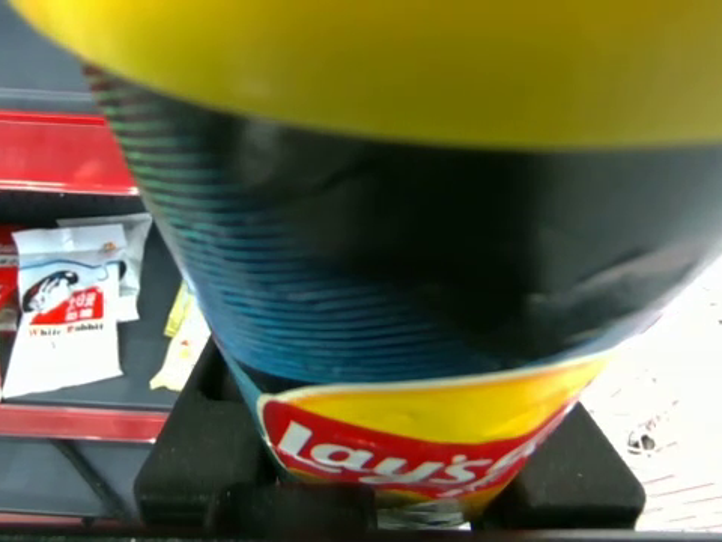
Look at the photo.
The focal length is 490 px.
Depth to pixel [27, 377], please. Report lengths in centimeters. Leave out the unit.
55.9

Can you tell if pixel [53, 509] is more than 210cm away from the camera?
No.

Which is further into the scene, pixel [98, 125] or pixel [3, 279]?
pixel [3, 279]

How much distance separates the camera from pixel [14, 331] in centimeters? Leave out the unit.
58.2

